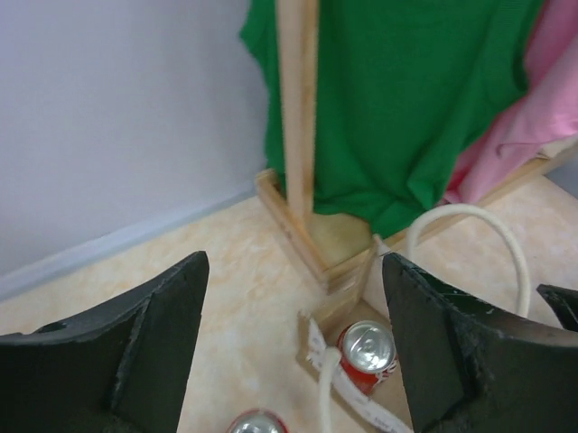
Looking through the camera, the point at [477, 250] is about 56.9 centimeters away.
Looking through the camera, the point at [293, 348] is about 47.8 centimeters away.
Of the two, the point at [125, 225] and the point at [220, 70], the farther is the point at [125, 225].
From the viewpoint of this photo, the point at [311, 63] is 33.9 centimeters away.
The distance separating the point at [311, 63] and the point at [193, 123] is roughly 25.4 centimeters.
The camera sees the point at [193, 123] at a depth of 52.9 centimeters.
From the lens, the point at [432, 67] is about 34.9 centimeters away.
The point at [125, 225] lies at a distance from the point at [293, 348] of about 35.0 centimeters.
